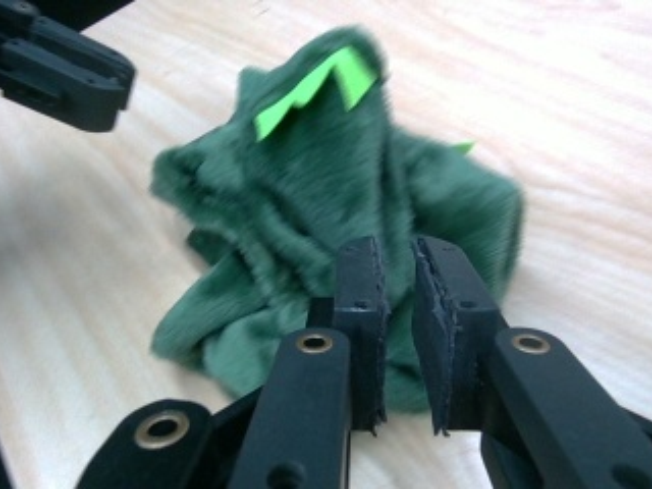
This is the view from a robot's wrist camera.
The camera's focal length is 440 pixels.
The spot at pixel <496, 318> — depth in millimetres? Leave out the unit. 69
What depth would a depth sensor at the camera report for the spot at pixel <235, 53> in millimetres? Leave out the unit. 354
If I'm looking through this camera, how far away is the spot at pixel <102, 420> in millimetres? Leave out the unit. 193
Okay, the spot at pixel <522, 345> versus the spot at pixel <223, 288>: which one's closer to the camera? spot at pixel <522, 345>
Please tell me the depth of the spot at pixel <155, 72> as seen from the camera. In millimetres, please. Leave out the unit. 368
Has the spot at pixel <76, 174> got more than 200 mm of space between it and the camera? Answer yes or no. Yes.
